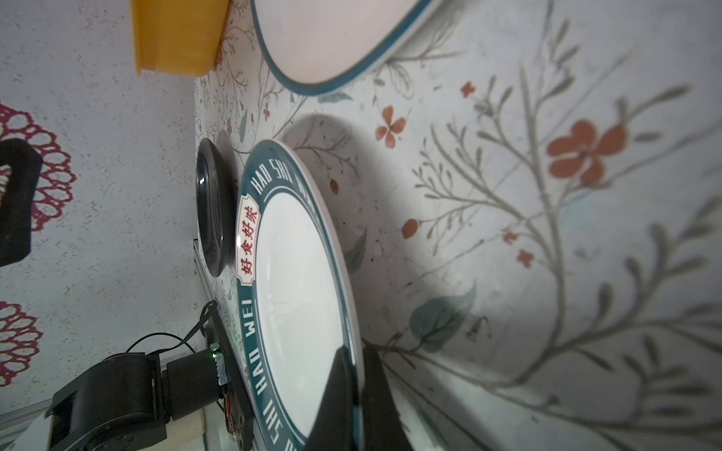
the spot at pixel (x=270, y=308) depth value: 0.187 m
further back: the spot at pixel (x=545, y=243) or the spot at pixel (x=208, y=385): The spot at pixel (x=208, y=385)
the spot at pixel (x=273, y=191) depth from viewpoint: 0.150 m
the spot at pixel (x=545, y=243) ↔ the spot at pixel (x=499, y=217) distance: 0.012 m
